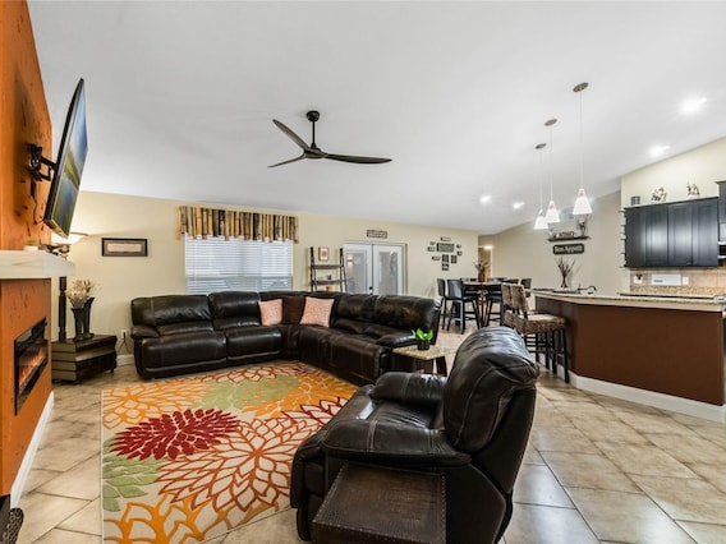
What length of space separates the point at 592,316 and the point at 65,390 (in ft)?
18.2

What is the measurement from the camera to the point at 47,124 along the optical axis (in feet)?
8.90

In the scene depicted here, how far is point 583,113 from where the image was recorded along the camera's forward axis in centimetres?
409

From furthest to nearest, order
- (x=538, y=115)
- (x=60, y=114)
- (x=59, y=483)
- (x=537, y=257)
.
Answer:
(x=537, y=257) → (x=538, y=115) → (x=60, y=114) → (x=59, y=483)

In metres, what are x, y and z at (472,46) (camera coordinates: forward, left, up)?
(2.71, -0.88, 1.83)

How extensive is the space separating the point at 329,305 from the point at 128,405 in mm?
2699

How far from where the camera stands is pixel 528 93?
138 inches

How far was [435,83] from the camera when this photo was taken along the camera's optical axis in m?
3.12

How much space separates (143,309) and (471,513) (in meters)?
4.53

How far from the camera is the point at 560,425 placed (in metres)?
2.72

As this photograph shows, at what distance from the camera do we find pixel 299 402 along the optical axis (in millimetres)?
3128

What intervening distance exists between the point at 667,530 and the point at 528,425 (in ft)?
3.79

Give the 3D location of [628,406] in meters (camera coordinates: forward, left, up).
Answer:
(3.12, -2.41, -1.23)

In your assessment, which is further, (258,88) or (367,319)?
(367,319)

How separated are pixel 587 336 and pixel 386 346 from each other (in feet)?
6.81

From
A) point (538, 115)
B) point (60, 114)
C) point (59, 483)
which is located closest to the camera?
point (59, 483)

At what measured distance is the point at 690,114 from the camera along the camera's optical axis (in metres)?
4.48

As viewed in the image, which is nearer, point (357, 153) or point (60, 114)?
point (60, 114)

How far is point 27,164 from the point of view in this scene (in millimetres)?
1933

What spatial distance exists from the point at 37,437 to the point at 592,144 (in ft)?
23.0

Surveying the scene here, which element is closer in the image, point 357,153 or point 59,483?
point 59,483

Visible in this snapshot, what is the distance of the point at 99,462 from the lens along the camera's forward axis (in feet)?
6.91

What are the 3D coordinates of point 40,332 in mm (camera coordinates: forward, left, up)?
(2407, 2474, -464)
